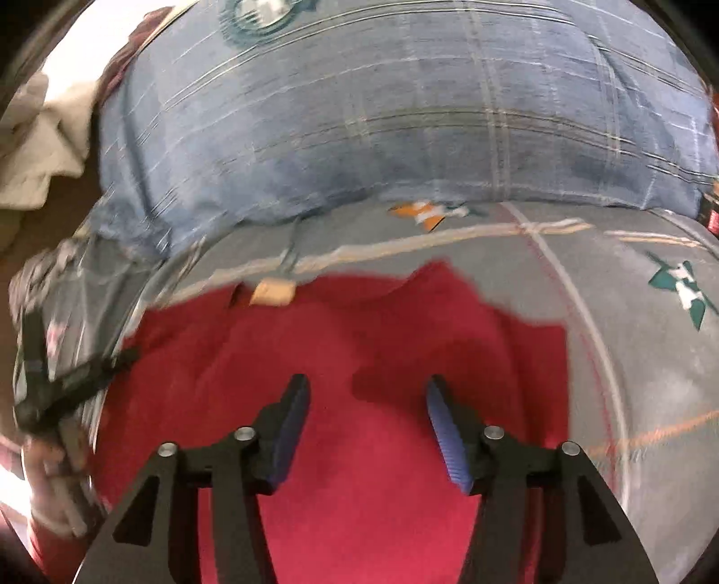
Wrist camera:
depth margin the surface at (523, 171) over the surface at (376, 353) (millimeters):
100
depth margin the surface at (187, 338) over the surface at (367, 310) (millimeters):
28
depth margin the surface at (313, 149) over the surface at (389, 424) (millimeters):
179
the surface at (459, 346) depth (from camera) (millimeters):
135
range the surface at (376, 353) to the surface at (389, 424) (millimeters):
41
the surface at (187, 338) to the surface at (367, 310) straight line (millimeters):
157
